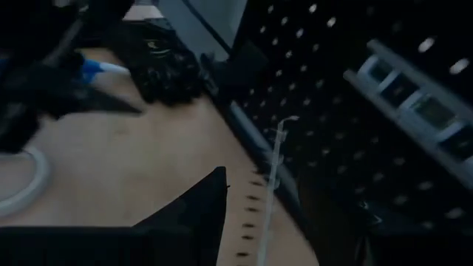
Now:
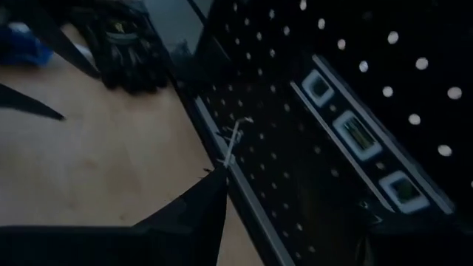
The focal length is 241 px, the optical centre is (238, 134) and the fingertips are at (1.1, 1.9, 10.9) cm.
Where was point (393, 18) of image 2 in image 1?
out of view
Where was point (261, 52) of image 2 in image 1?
[303, 49]
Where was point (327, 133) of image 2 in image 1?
[390, 119]
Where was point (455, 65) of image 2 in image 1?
out of view
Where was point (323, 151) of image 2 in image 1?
[383, 140]
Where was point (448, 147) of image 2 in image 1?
out of view
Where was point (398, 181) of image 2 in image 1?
out of view
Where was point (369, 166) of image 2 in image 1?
[449, 146]
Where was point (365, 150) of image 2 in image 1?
[444, 129]
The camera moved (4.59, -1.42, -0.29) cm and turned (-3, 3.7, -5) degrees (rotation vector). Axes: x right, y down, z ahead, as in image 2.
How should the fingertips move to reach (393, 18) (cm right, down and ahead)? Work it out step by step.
Match in image 1: out of view, so can't triangulate
Depth ~ 20.0 cm
Right of the camera ~ 13.1 cm
Down from the camera ~ -9.8 cm
Offset = (right, down, depth) - fingertips = (13.1, -9.8, 20.0) - (1.1, 1.9, 10.9) = (12.0, -11.7, 9.1) cm
Between the fingers? no
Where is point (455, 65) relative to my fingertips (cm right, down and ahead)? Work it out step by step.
Match in image 1: out of view, so can't triangulate
Depth ~ 17.7 cm
Right of the camera ~ 16.2 cm
Down from the camera ~ -5.1 cm
Offset = (right, down, depth) - fingertips = (16.2, -5.1, 17.7) - (1.1, 1.9, 10.9) = (15.1, -7.0, 6.8) cm
Between the fingers? no
